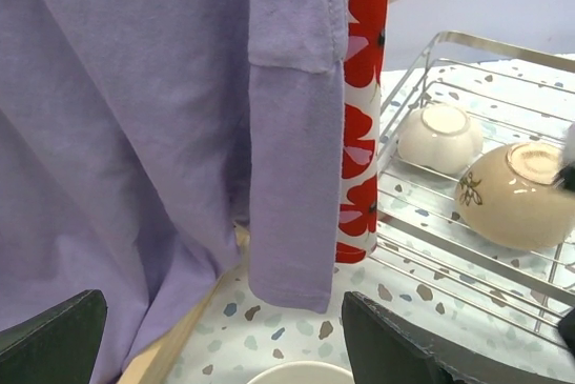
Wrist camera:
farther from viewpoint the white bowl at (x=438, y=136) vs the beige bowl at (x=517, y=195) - The white bowl
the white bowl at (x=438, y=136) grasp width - 91 millimetres
